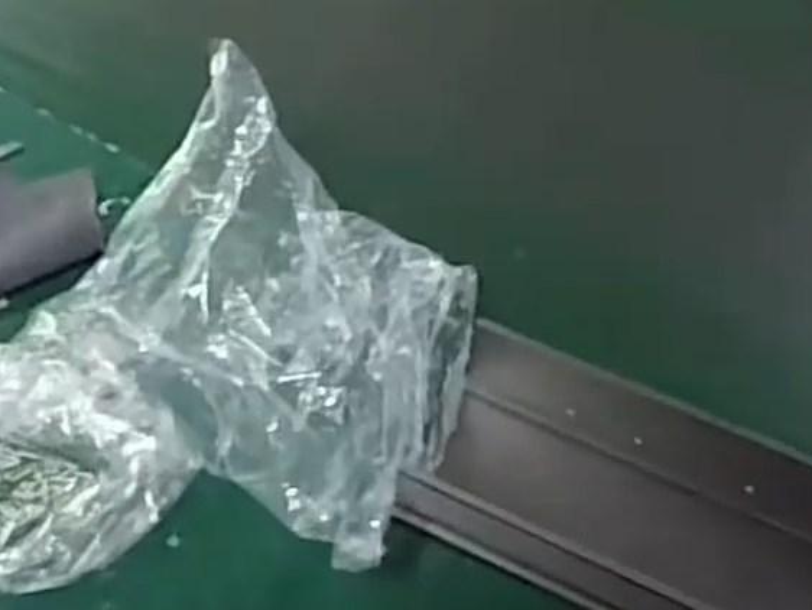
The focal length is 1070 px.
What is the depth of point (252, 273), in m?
0.55
